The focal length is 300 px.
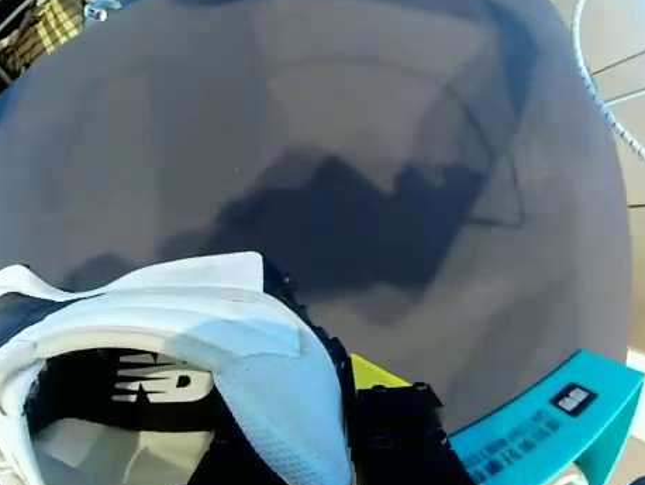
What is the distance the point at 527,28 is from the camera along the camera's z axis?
300 millimetres

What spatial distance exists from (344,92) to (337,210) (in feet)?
0.39

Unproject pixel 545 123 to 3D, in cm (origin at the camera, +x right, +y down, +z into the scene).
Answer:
(30.5, -16.5, 30.0)

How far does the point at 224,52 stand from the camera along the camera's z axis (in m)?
0.25

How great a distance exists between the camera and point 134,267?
0.25 m

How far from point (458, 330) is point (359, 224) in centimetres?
15.7

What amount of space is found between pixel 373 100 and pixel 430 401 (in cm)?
26.9

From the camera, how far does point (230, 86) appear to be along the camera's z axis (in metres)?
0.25

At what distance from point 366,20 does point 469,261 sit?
0.961 ft

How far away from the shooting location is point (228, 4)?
0.25 metres

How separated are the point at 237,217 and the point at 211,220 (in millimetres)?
24

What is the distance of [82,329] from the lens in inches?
3.06

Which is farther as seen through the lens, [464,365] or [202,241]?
[464,365]

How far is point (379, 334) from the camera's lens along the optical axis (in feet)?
0.90

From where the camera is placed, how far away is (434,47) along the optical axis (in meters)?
0.28

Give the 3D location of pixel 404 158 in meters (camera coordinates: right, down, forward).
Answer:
(0.080, -0.082, 0.275)

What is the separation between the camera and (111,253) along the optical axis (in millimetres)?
242

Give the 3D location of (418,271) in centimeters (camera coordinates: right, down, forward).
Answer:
(9.4, 2.8, 27.9)

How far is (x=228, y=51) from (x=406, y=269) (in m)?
0.29

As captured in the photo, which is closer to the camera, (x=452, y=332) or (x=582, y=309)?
(x=452, y=332)

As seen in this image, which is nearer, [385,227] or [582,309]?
[385,227]
